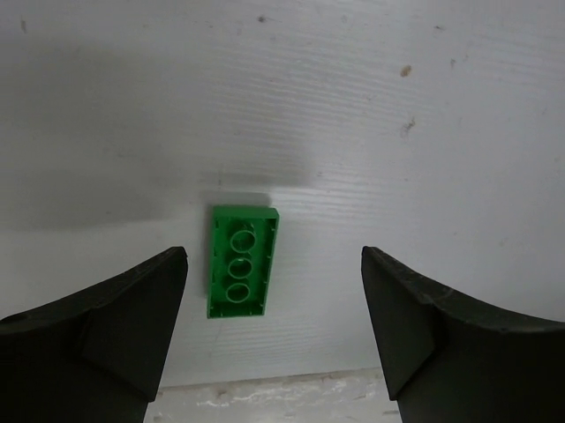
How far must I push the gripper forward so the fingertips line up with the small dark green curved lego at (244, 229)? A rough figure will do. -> 2 cm.
